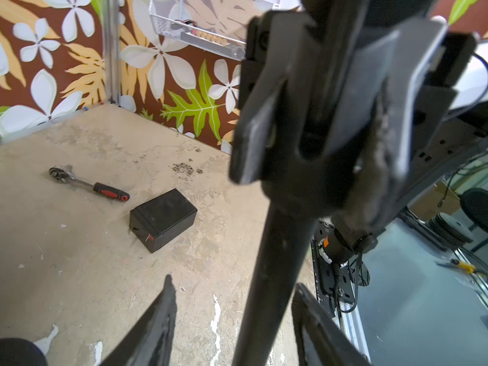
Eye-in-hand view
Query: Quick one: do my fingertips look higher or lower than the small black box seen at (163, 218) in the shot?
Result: lower
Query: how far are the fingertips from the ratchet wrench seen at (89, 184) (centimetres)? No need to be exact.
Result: 43
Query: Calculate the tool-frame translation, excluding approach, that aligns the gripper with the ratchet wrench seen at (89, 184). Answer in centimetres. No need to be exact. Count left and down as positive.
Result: (29, 10)
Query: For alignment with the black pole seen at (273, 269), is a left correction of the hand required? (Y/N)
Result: N
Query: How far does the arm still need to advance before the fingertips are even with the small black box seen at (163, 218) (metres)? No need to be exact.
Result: 0.23
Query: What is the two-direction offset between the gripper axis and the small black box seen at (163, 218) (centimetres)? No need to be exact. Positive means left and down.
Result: (13, 13)
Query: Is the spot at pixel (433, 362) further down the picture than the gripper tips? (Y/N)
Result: Y
